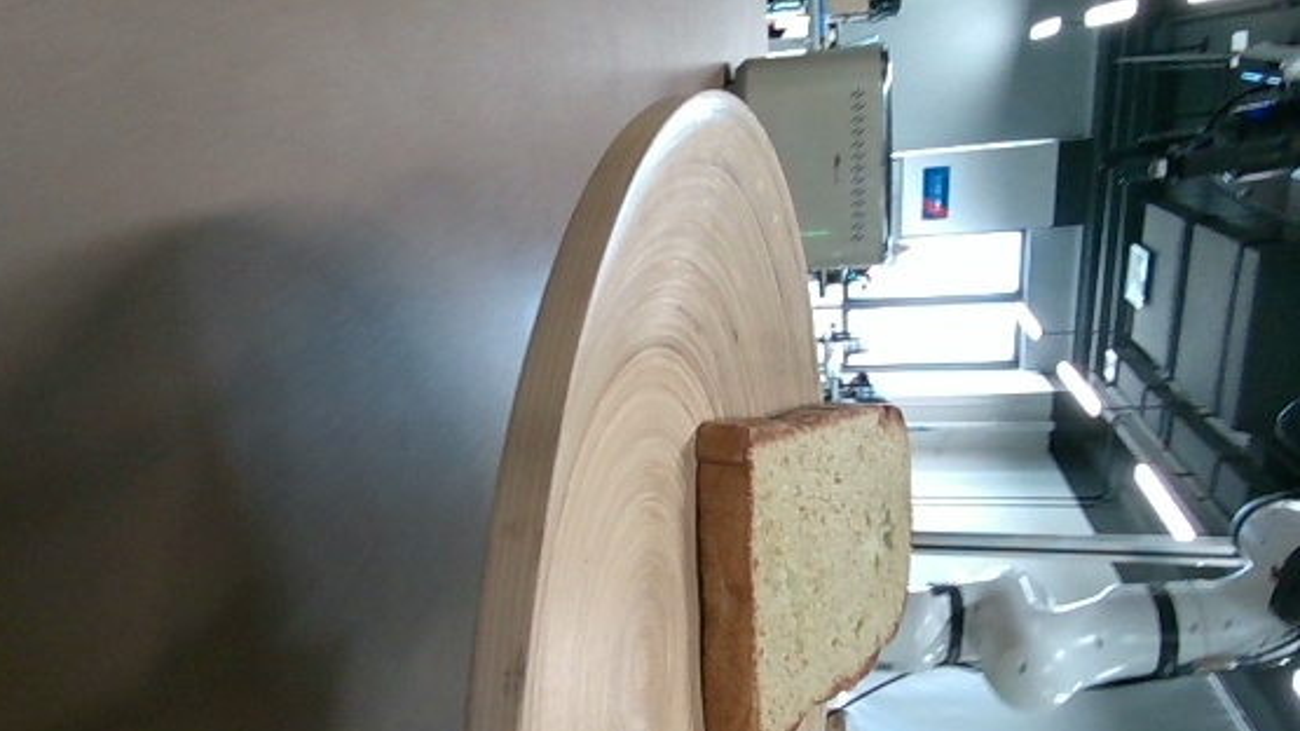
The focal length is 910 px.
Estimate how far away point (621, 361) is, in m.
0.234
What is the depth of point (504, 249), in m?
0.361
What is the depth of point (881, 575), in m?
0.377
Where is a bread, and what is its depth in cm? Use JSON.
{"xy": [809, 565], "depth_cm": 32.8}
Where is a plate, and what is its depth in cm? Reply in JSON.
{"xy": [598, 589], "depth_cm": 23.2}
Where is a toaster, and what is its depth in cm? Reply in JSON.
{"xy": [825, 155], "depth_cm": 99.7}
